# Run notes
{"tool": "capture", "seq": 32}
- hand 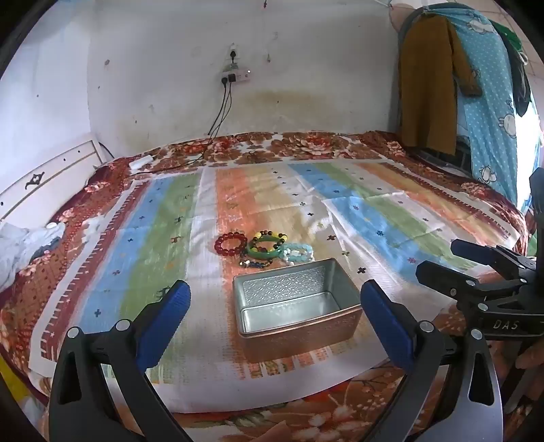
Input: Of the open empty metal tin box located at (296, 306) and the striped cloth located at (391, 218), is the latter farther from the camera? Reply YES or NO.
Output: YES
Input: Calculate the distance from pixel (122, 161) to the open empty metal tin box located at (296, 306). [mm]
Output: 1219 mm
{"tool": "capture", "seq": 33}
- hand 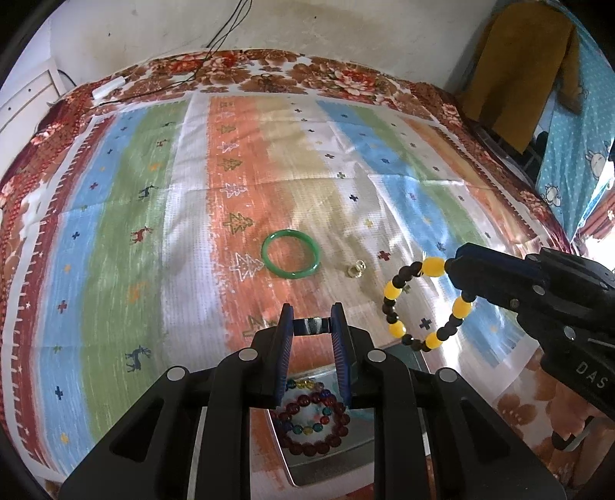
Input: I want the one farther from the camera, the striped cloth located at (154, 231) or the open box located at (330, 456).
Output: the striped cloth
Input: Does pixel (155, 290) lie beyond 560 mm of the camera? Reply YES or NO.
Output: NO
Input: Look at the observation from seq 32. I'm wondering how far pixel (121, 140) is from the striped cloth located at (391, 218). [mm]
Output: 1458 mm
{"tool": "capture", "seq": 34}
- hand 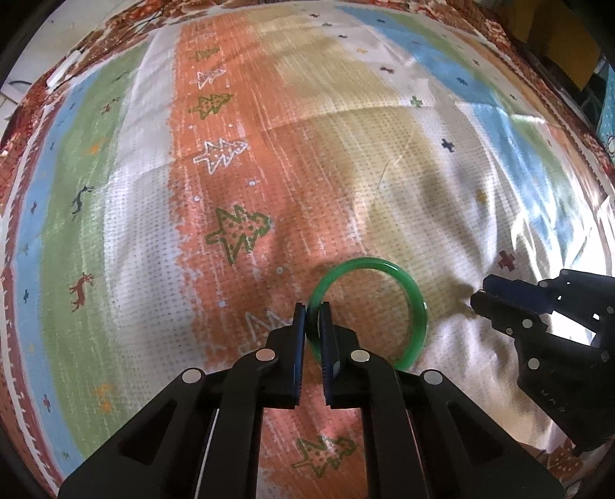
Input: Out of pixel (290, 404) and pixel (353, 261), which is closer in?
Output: pixel (290, 404)
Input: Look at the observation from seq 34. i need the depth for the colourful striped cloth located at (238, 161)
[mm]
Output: 156 mm
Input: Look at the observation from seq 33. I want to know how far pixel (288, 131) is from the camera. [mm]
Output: 473 mm
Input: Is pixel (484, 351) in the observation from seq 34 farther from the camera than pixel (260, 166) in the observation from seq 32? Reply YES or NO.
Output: NO
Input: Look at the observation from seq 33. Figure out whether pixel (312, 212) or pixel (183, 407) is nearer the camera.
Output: pixel (183, 407)
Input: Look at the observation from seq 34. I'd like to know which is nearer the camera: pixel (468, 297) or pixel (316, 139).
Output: pixel (468, 297)
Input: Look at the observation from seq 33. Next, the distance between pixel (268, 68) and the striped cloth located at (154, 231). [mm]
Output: 793 mm
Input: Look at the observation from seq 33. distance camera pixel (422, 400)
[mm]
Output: 61 mm
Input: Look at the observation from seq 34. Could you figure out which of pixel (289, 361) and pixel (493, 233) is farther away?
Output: pixel (493, 233)
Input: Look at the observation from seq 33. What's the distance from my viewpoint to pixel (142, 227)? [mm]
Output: 264 mm
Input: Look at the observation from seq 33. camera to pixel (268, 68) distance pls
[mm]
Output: 680 mm
